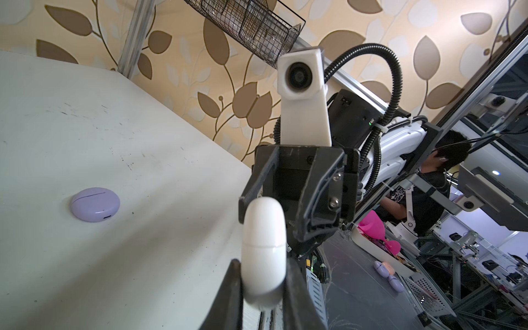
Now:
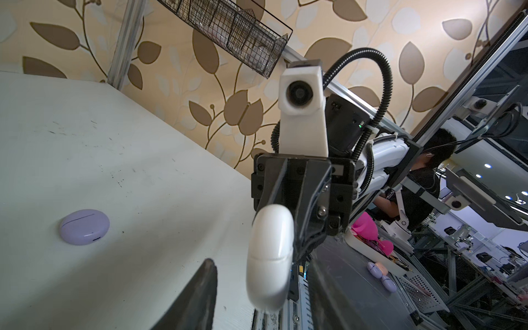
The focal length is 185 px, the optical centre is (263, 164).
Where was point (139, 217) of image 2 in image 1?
[149, 200]
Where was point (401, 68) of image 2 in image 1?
[416, 62]
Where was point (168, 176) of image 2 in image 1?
[177, 164]
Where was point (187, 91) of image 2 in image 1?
[196, 82]
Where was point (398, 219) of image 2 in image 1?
[404, 220]
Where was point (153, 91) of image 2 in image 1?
[163, 81]
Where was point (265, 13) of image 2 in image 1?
[278, 3]
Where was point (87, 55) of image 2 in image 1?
[99, 42]
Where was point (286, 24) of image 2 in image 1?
[299, 14]
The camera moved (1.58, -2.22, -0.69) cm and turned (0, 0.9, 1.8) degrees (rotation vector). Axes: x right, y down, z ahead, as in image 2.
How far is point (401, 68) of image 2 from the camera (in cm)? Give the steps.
In image 1: (416, 62)
Lens distortion: small, but non-square pixels can throw off triangulation
Depth by eye: about 58.3 cm
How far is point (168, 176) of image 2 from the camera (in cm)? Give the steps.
In image 1: (177, 164)
Lens distortion: small
With the camera's turn undone = (177, 164) rotated by (0, -0.9, -1.8) degrees = (173, 167)
Shift in y = 167 - 176 = -9 px, too small to triangulate
Depth by eye: about 44.9 cm
